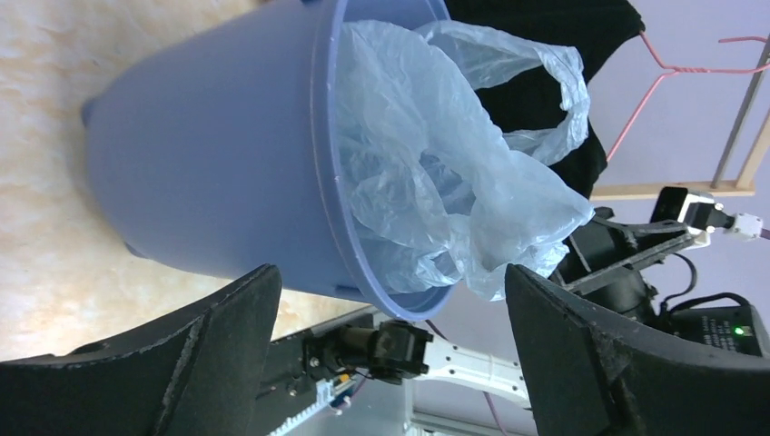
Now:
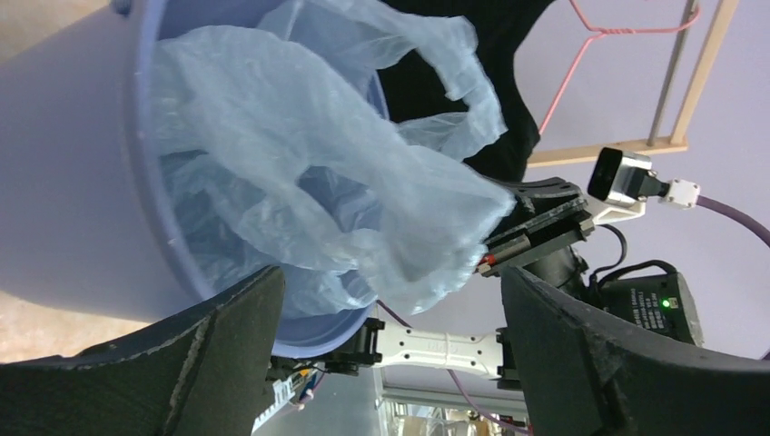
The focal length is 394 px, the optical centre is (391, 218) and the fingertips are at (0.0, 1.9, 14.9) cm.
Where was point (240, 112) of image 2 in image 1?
[389, 86]
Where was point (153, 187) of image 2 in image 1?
[328, 129]
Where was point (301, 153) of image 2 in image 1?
[424, 137]
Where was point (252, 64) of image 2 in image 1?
[399, 59]
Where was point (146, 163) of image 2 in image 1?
[328, 108]
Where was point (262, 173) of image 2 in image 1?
[396, 137]
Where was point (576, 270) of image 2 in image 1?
[646, 295]
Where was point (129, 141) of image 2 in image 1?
[315, 91]
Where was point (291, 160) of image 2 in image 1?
[417, 137]
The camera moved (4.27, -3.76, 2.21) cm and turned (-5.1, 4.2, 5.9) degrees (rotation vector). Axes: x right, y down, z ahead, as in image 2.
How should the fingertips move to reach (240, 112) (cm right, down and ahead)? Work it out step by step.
Same point in image 1: (389, 86)
Lens distortion: small
Without the rotation = (389, 86) rotated by (5.1, -4.2, -5.9) degrees = (344, 48)
Parallax in x = 344 - 240 = 104 px
Pixels from centre = 344 - 391 = -47 px
Depth = (focal length * move right - pixels from centre * move ahead) / parallax = (394 * 4.27 - (-47) * 2.21) / 104 = (1682.38 - (-103.87)) / 104 = 1786.25 / 104 = 17.2 cm
Right of the camera = (x - centre x) * depth / focal length = (240 - 391) * 17.2 / 394 = -6.6 cm
Down from the camera = (y - centre y) * depth / focal length = (112 - 218) * 17.2 / 394 = -4.6 cm
From the fingertips = (right, down, depth) - fingertips = (-6.6, -4.6, 17.2) - (0.0, 1.9, 14.9) = (-6.6, -6.5, 2.3) cm
Between the fingers? no
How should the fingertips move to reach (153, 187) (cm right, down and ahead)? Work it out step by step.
Same point in image 1: (328, 129)
Lens distortion: small
Without the rotation = (328, 129) rotated by (5.1, -4.2, -5.9) degrees = (285, 98)
Parallax in x = 285 - 153 = 132 px
Pixels from centre = 285 - 391 = -106 px
Depth = (focal length * move right - pixels from centre * move ahead) / parallax = (394 * 4.27 - (-106) * 2.21) / 132 = (1682.38 - (-234.26)) / 132 = 1916.64 / 132 = 14.5 cm
Right of the camera = (x - centre x) * depth / focal length = (153 - 391) * 14.5 / 394 = -8.8 cm
Down from the camera = (y - centre y) * depth / focal length = (187 - 218) * 14.5 / 394 = -1.1 cm
From the fingertips = (right, down, depth) - fingertips = (-8.8, -1.1, 14.5) - (0.0, 1.9, 14.9) = (-8.8, -3.0, -0.4) cm
Between the fingers? no
